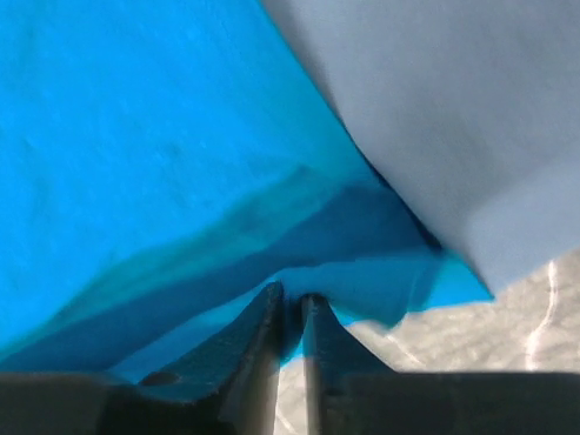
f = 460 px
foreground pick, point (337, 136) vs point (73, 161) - point (337, 136)
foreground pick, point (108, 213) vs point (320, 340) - point (320, 340)
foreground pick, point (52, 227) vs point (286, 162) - point (286, 162)
